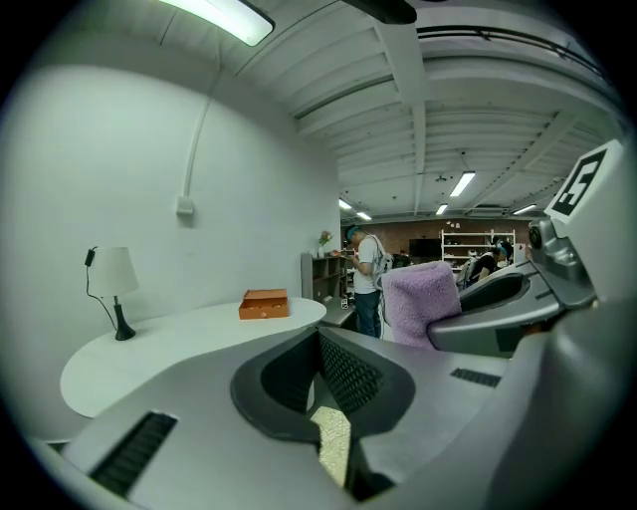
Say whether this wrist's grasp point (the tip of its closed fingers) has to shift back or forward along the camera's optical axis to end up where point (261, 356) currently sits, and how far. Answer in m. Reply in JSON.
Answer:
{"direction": "back", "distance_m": 0.041}

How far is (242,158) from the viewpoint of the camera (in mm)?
937

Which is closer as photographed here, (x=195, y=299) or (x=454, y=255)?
(x=195, y=299)

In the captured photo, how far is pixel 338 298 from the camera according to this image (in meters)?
1.94

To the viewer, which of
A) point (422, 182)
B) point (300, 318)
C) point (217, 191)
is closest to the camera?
point (300, 318)

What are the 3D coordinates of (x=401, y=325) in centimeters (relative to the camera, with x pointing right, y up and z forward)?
(7.2, -5.9, 11.1)

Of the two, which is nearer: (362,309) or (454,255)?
(362,309)

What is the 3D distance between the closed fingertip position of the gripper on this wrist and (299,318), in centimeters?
64.7

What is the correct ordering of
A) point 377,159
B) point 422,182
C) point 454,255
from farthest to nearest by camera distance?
point 454,255 > point 422,182 > point 377,159

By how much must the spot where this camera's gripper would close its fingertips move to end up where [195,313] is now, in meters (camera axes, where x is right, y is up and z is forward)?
(-0.674, -0.266, 0.561)

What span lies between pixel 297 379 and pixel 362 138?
2505 mm

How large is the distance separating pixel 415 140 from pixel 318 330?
2.44m

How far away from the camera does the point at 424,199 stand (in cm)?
385.8

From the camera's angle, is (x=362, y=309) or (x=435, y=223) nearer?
(x=362, y=309)

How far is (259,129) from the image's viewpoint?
3.359 feet

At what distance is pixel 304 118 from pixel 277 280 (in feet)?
5.89

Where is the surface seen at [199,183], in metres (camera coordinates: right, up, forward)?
(-0.695, 0.427, 0.716)

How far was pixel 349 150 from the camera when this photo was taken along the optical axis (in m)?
2.08

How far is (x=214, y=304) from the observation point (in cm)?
81.4

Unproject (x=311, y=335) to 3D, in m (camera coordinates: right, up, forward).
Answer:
(-0.004, -0.055, 0.097)

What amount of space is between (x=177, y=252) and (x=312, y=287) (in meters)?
1.13

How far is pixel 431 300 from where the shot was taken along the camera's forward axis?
0.10 m

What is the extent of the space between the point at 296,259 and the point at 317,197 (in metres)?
0.82

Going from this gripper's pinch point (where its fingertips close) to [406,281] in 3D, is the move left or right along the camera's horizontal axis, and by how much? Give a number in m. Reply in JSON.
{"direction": "right", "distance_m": 0.061}

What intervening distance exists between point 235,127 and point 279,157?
1.538 ft

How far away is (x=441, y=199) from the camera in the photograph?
11.930 ft

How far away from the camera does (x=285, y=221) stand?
1.32 m
